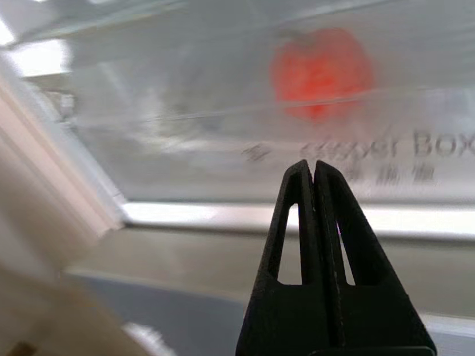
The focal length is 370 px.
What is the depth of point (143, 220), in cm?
36.8
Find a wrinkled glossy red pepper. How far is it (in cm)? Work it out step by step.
Location: (321, 64)
Endpoints: (273, 86), (370, 61)
Apparent size = √((370 − 273)² + (86 − 61)²) = 100 px
Real size ≈ 6.2 cm
Depth = focal length × real size / apparent size = 370 × 6.2 / 100 = 22.9 cm
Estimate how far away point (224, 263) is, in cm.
29.7
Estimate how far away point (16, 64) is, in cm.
30.7
